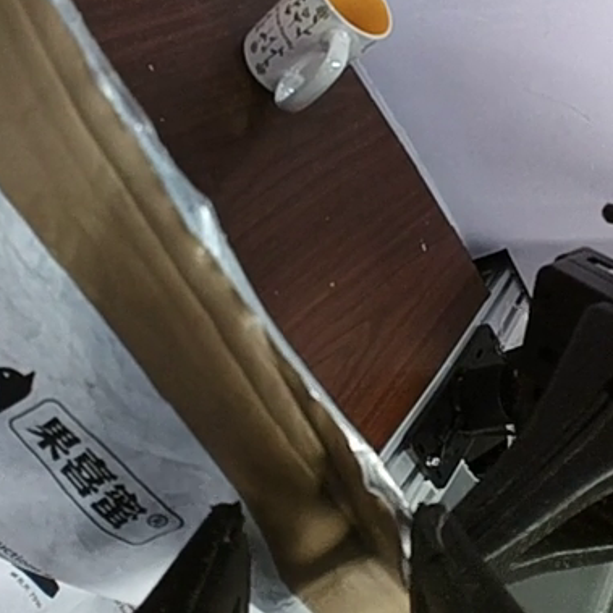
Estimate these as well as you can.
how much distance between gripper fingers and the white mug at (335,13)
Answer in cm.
39.8 centimeters
